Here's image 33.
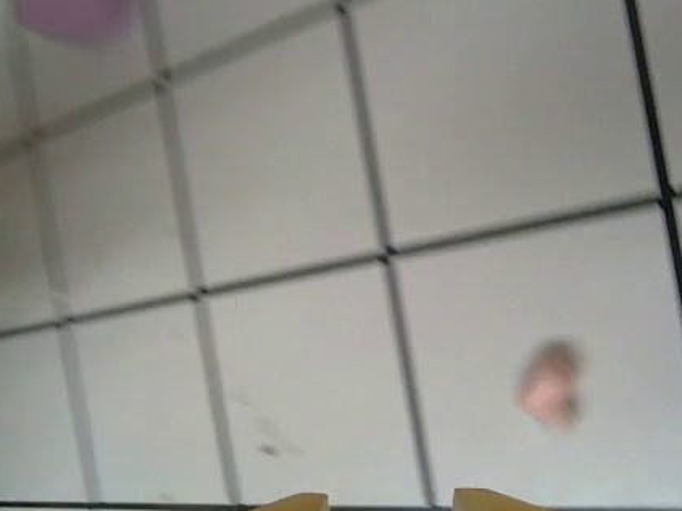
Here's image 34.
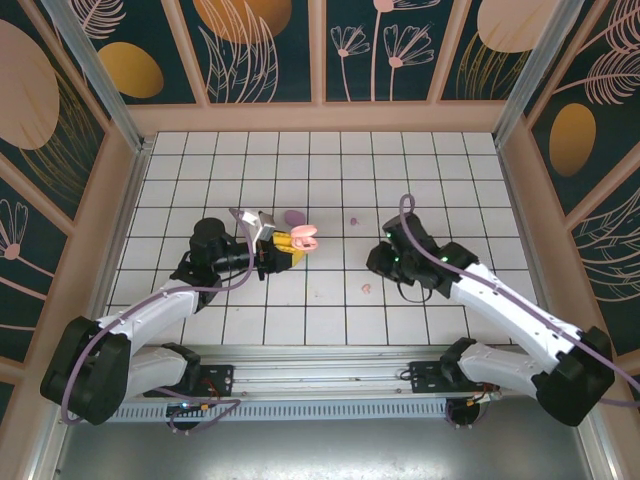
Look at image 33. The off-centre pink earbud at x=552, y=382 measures 0.020 meters across.
